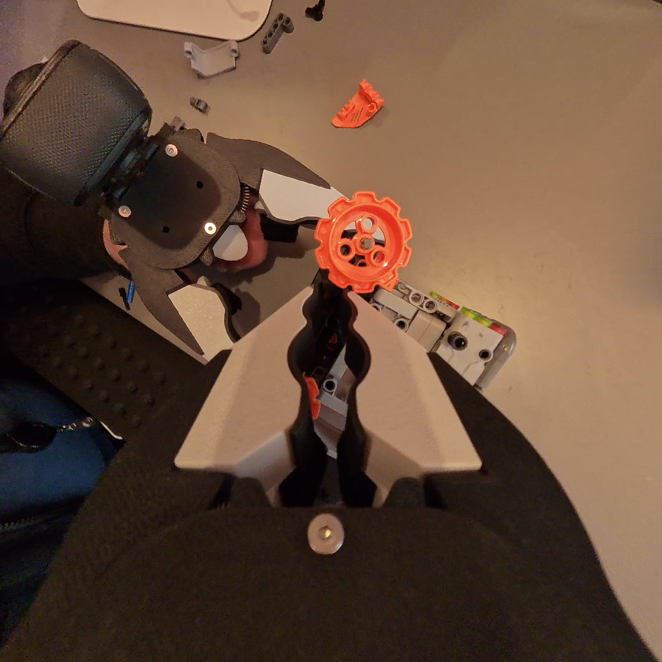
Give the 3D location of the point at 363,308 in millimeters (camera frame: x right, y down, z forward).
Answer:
(12, -9, 115)

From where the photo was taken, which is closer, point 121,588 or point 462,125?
point 121,588

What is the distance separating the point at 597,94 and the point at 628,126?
0.032 metres

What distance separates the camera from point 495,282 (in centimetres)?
23.7

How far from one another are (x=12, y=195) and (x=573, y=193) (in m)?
0.418

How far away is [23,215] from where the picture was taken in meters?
0.227

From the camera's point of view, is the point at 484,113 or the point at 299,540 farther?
the point at 484,113

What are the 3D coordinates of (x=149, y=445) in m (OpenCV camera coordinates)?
(-0.039, 0.025, 0.068)

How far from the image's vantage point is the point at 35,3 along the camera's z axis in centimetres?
32.5

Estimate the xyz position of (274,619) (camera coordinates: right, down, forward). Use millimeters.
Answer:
(-8, 38, 42)

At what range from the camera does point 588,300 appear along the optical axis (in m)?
0.224

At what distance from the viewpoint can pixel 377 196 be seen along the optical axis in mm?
256

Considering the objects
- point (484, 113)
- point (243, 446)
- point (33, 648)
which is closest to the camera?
point (33, 648)

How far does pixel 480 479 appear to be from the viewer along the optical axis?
0.063 metres

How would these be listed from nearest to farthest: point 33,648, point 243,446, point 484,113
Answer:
point 33,648
point 243,446
point 484,113

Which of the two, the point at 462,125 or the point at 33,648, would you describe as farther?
the point at 462,125

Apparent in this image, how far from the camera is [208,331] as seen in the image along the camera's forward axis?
0.182 meters

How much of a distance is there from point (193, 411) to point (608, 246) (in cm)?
28.4

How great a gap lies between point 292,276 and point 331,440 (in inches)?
6.08

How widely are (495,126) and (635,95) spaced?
90 mm

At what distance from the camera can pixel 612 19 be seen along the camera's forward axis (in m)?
0.213

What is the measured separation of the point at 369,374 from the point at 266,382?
28mm

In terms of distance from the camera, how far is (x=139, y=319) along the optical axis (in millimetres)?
310
